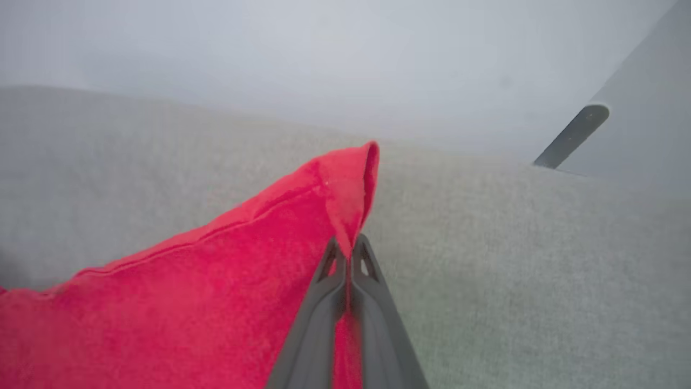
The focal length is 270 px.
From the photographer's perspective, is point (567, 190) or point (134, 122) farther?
point (134, 122)

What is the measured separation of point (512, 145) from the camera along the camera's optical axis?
39.7 cm

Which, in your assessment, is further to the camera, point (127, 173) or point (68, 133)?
point (68, 133)

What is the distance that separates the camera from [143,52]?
1.445ft

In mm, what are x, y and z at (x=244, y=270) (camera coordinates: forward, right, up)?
(158, -60, -46)

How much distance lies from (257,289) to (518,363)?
0.153 m

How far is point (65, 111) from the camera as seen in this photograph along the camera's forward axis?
1.011 ft

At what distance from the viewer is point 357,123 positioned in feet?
1.465

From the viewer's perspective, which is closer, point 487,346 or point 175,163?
point 487,346

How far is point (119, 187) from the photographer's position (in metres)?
0.227

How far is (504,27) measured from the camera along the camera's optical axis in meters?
0.262

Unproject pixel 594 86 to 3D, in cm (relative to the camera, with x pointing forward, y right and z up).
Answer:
(28.4, 27.2, 11.7)

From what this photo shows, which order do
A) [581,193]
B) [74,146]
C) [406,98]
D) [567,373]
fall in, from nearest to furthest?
[567,373] < [581,193] < [74,146] < [406,98]

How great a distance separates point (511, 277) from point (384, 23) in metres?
0.278

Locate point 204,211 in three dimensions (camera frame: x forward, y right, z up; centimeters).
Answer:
(20.8, -11.1, -1.5)

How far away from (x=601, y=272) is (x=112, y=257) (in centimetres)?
34.3

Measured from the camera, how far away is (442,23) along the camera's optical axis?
0.907ft

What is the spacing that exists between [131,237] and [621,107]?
0.587 metres

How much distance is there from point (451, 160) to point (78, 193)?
328 mm

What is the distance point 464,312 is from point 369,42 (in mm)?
300

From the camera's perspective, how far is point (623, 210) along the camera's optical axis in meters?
0.198

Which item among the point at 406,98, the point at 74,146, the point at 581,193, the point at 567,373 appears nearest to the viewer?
the point at 567,373

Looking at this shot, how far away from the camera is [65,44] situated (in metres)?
0.474
